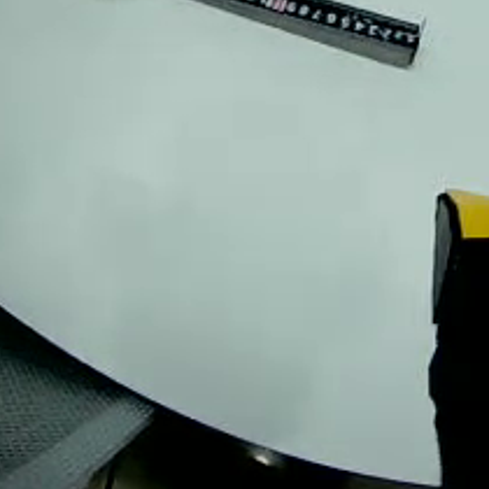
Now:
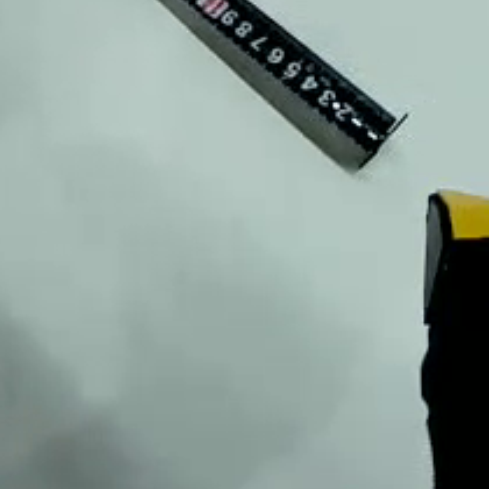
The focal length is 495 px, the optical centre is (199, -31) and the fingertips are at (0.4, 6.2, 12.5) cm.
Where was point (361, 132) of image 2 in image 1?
[403, 40]
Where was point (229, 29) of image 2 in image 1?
[295, 13]
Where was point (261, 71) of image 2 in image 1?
[327, 29]
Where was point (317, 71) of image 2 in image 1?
[360, 16]
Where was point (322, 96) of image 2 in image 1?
[370, 30]
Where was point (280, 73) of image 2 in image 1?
[339, 26]
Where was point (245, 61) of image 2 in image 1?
[315, 28]
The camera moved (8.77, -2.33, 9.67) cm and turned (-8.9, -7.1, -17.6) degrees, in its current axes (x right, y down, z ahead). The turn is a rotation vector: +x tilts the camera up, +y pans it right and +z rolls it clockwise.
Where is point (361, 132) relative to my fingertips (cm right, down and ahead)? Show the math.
In image 1: (403, 40)
Lens distortion: significant, but it mostly cancels in the depth
Without the rotation = (403, 40) rotated by (8.9, 7.1, 17.6) degrees = (452, 36)
Shift in y = 36 - 132 = -96 px
Pixels from centre = 36 - (-31) = 67 px
Depth = (focal length * move down - pixels from centre * move ahead) / shift = (495 * (-2.33) - 67 * 9.67) / (-96) = (-1153.35 - 647.89) / (-96) = -1801.24 / (-96) = 18.8 cm
Right of the camera: about 6.7 cm
Down from the camera: about 6.7 cm
From the fingertips = (right, down, depth) - fingertips = (6.7, 6.7, 18.8) - (0.4, 6.2, 12.5) = (6.3, 0.5, 6.3) cm
Is that point where the fingertips would close? no
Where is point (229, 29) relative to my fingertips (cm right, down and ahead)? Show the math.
In image 1: (295, 13)
Lens distortion: small
Without the rotation = (295, 13) rotated by (8.9, 7.1, 17.6) degrees = (352, -26)
Shift in x = 352 - 229 = 123 px
Pixels from centre = 352 - 199 = 153 px
Depth = (focal length * move right - pixels from centre * move ahead) / shift = (495 * 8.77 - 153 * 9.67) / 123 = (4341.15 - 1479.51) / 123 = 2861.64 / 123 = 23.3 cm
Right of the camera = (x - centre x) * depth / focal length = (229 - 199) * 23.3 / 495 = 1.4 cm
Down from the camera = (y - centre y) * depth / focal length = (29 - (-31)) * 23.3 / 495 = 2.8 cm
From the fingertips = (right, down, depth) - fingertips = (1.4, 2.8, 23.3) - (0.4, 6.2, 12.5) = (1.0, -3.4, 10.8) cm
Is that point where the fingertips would close? no
